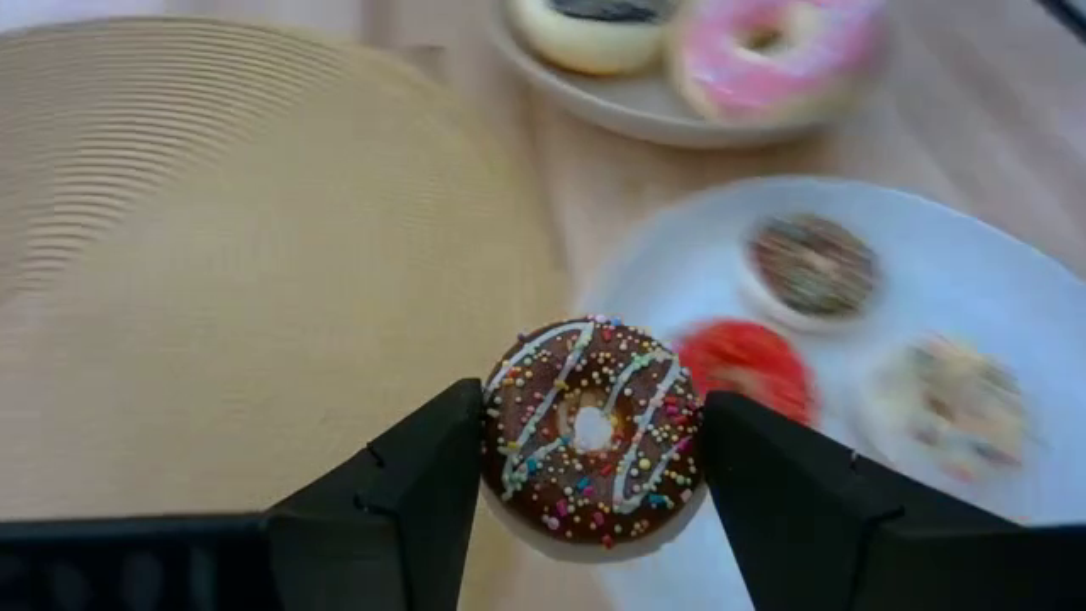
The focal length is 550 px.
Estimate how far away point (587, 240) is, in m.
0.220
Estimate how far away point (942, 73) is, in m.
0.297
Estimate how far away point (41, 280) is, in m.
0.196
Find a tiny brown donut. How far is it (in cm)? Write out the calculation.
Pixel: (591, 430)
Opposite edges: (588, 541), (594, 316)
Apparent size = sqrt((594 - 588)^2 + (541 - 316)^2) = 225 px
Actual size ≈ 4.4 cm
Depth = focal length * actual size / apparent size = 550 * 4.4 / 225 = 10.8 cm
